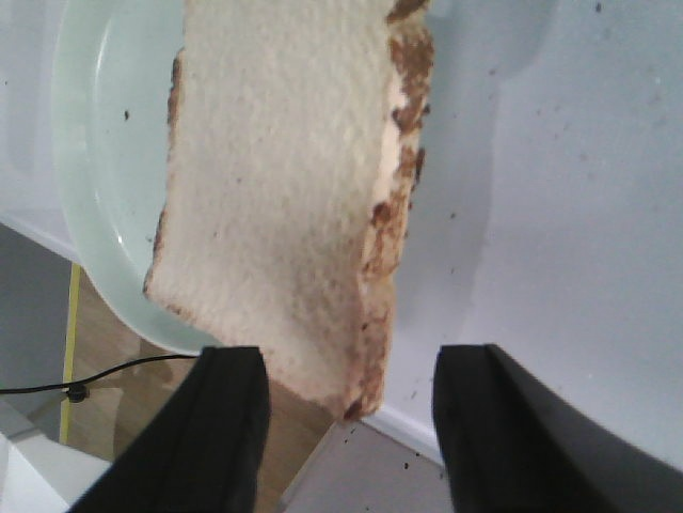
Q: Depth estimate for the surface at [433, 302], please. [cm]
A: 17.8 centimetres
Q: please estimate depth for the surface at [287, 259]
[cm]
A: 15.8 centimetres
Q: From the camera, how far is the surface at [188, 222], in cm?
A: 19.3 centimetres
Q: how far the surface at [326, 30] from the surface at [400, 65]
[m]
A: 0.028 metres
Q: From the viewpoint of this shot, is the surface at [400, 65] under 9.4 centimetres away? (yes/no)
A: no
